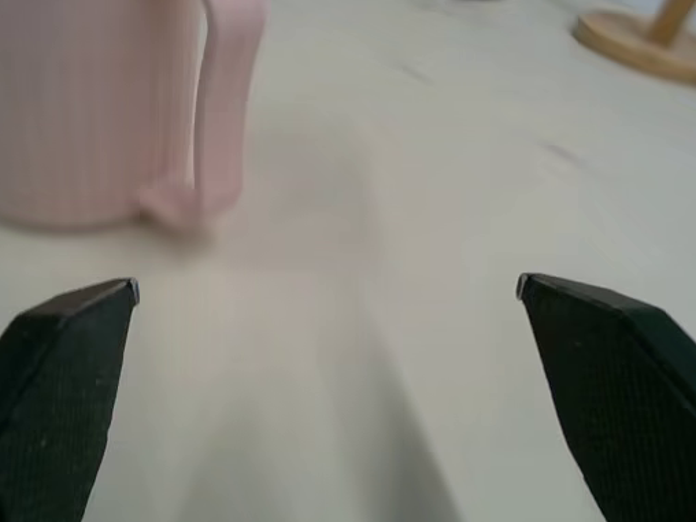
What's the distance to the smooth pink cylindrical mug at pixel (x=56, y=78) from the camera position? -> approx. 13.4 cm
Can you tell how far pixel (x=391, y=329) is from the camera? -> approx. 16.5 cm
I need to know: is pixel (x=662, y=447) nearer the camera than pixel (x=325, y=378) is? True or false? -> true
From this vantage point, how far off is pixel (x=166, y=144)? -> approx. 16.8 cm
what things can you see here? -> a pink mug, a round wooden base with a post, a pale tabletop and two dark gripper fingers
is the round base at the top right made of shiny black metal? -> no, it looks like light brown wood.
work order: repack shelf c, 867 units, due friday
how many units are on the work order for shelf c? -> 867 units
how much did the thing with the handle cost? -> can't tell from the photo
